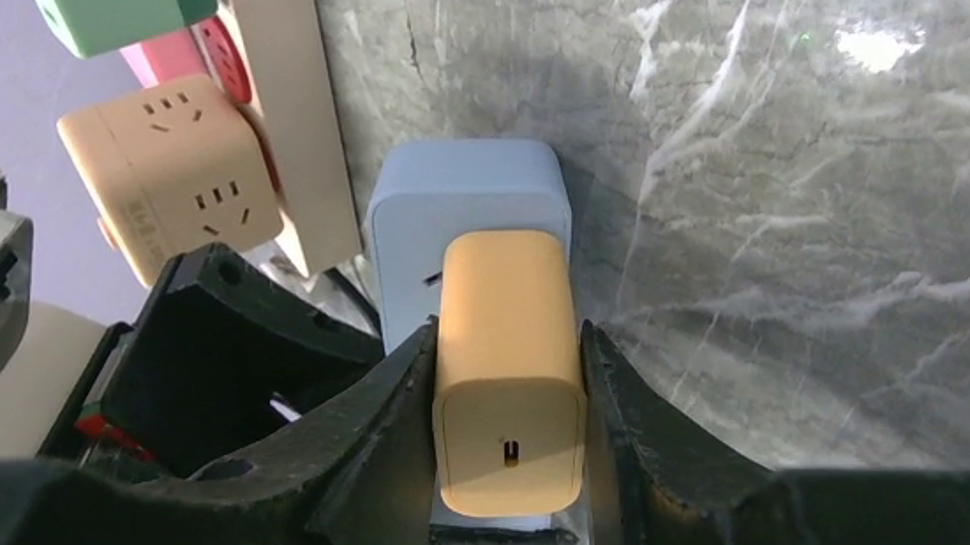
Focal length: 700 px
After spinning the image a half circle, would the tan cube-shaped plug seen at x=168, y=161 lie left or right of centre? Right
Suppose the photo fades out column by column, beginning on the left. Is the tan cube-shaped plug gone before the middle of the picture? Yes
